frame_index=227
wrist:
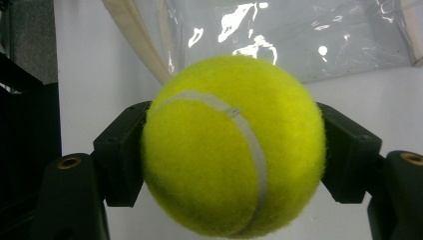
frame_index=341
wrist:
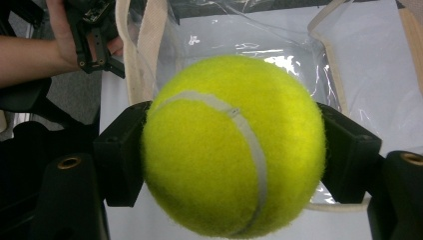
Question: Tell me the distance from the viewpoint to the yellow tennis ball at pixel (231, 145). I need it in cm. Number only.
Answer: 6.6

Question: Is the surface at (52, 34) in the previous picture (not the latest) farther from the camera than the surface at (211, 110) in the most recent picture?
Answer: Yes

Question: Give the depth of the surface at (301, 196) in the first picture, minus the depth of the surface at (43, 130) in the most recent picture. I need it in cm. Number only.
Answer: -40.4

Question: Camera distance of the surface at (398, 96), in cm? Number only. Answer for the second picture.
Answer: 31.6

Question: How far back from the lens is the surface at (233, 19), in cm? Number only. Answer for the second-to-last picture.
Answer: 24.3

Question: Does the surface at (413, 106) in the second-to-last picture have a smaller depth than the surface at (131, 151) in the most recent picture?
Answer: No

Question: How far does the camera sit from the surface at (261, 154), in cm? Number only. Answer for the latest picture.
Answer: 6.5

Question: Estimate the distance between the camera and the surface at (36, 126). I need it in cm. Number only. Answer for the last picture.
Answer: 46.6

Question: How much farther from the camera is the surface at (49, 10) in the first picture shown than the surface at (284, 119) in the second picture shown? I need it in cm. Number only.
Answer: 100.6

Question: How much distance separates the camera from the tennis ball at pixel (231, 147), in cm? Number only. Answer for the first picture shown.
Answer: 6.5

